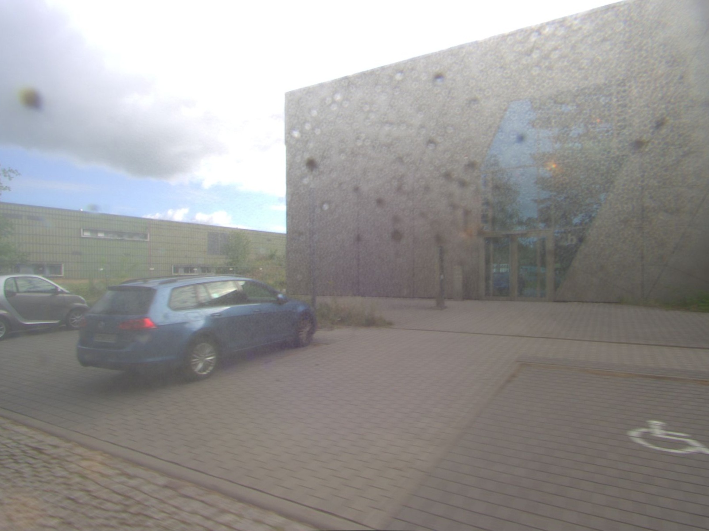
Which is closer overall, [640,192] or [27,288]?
[27,288]

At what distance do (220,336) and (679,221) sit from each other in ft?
47.9

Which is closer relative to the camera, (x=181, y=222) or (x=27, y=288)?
(x=27, y=288)

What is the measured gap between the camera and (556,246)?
15.7 m

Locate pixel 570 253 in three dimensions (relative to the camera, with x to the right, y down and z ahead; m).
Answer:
(7.73, -0.41, 15.50)

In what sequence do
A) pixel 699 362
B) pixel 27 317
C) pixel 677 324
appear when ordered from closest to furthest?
1. pixel 699 362
2. pixel 677 324
3. pixel 27 317

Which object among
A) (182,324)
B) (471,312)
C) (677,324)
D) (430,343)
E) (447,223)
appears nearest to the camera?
(182,324)

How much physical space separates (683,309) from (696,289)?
1.47m

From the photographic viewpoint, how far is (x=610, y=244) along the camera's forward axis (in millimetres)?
14831

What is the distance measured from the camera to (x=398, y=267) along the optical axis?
1892 centimetres

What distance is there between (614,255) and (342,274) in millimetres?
11030

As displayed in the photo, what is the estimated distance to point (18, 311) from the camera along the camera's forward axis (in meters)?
10.9

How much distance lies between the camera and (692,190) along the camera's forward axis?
1369 cm

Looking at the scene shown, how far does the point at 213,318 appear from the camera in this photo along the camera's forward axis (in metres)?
6.57

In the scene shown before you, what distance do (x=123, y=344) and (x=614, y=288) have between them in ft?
49.1

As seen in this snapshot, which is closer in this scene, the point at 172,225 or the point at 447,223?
the point at 447,223

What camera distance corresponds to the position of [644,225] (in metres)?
14.3

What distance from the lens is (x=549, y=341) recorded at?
8.61 metres

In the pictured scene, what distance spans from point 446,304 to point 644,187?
7.49 metres

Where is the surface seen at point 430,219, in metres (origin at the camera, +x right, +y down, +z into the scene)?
(3.19, -1.86, 18.21)

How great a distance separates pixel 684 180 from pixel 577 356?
10.3 m

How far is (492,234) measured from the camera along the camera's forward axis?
55.5 ft

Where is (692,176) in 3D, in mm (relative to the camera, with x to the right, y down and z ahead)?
(10753, -2731, 13699)
